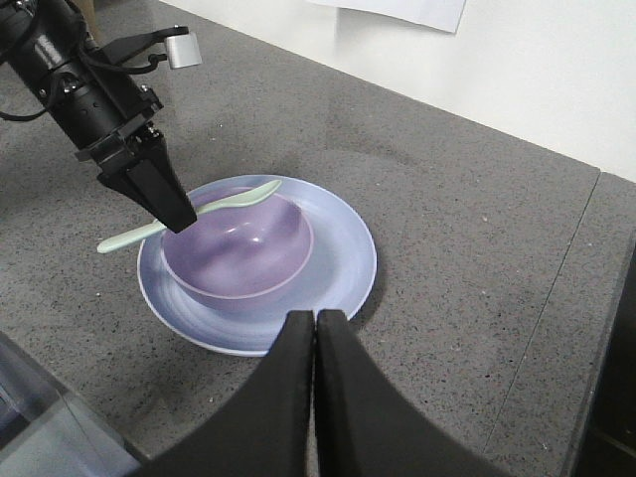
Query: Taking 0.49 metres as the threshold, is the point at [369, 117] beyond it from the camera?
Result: yes
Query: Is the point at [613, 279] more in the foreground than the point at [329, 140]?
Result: yes
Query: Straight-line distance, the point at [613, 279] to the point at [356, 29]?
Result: roughly 0.469 metres
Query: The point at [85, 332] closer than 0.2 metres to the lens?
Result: no
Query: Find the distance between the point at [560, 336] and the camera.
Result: roughly 0.444 metres
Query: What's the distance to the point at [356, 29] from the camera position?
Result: roughly 0.727 metres
